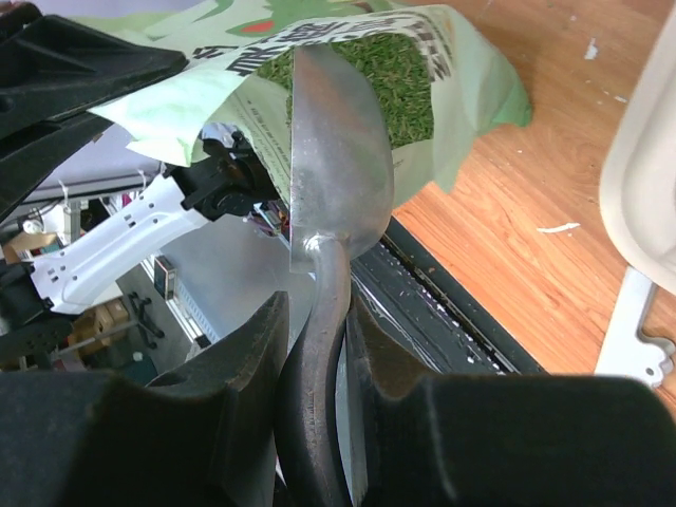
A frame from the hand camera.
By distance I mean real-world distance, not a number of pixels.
point-to-point distance pixel (x=555, y=17)–pixel (x=364, y=106) = 25.5 cm
which farther pixel (x=518, y=310) vs pixel (x=258, y=181) = pixel (x=258, y=181)
depth reading for pixel (x=364, y=106) = 15.3 cm
which farther pixel (x=571, y=308) vs pixel (x=609, y=182) = pixel (x=571, y=308)
greater camera distance (pixel (x=81, y=332), pixel (x=555, y=17)) = pixel (x=81, y=332)
range pixel (x=81, y=332) to pixel (x=518, y=310) = 439.2 cm
